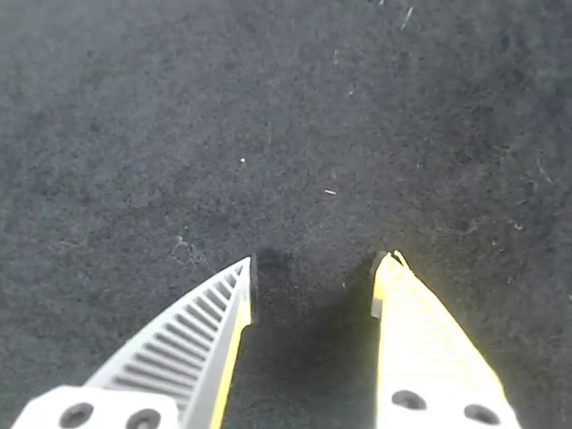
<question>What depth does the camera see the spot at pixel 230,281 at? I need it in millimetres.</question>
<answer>113 millimetres</answer>
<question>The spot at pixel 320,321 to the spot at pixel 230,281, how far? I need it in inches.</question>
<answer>1.5 inches</answer>
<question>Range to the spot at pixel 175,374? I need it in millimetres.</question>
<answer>82 millimetres</answer>
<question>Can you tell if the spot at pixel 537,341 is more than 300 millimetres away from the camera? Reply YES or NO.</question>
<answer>NO</answer>
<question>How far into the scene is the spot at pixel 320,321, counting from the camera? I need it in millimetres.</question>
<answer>133 millimetres</answer>
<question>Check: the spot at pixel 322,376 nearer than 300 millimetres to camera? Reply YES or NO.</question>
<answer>YES</answer>
